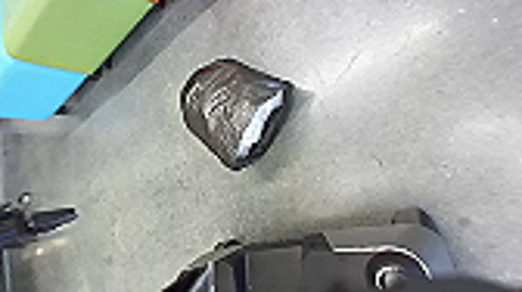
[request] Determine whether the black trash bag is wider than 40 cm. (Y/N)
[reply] N
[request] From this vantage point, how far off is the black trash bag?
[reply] 78.9 cm
